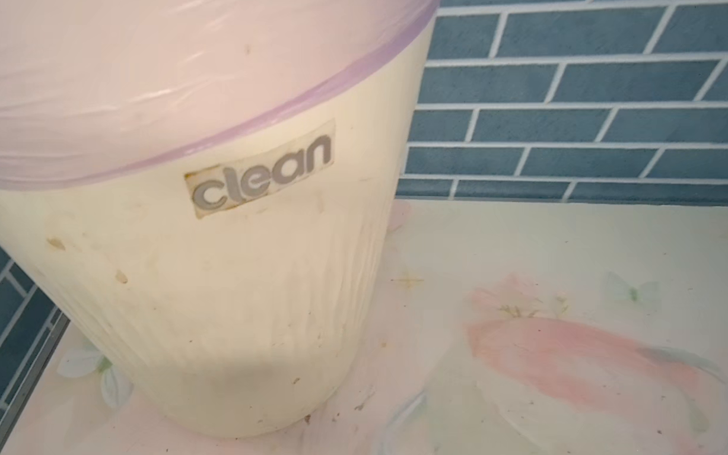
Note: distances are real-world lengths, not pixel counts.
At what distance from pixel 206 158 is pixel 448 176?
429 mm

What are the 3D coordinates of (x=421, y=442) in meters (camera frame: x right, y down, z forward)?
(0.041, 0.152, 0.300)

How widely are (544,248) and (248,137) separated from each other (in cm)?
39.7

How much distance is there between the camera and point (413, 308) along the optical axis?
387mm

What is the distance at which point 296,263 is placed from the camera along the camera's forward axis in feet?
0.56

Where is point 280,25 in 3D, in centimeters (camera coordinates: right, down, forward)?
(-2.2, -4.7, 10.6)

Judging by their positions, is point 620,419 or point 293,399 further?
point 620,419

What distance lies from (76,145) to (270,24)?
6.0 cm

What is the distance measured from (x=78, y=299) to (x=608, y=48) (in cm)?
46.6

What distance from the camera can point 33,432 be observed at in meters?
0.27

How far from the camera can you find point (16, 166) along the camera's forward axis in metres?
0.10

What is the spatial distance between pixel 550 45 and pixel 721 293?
25.4 cm

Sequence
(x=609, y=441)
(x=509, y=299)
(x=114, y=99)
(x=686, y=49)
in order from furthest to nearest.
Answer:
(x=686, y=49) → (x=509, y=299) → (x=609, y=441) → (x=114, y=99)

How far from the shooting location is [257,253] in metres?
0.15

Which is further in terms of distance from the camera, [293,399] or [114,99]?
[293,399]

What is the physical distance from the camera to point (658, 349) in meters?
0.38

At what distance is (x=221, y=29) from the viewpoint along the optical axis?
97 mm

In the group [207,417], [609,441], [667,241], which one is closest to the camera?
[207,417]

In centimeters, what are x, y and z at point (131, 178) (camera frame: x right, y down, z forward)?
(-6.9, -1.4, 10.9)

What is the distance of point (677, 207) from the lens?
0.51 m

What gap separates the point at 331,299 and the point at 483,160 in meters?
0.34

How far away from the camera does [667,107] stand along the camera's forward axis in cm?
47.0

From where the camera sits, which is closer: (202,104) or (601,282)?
(202,104)
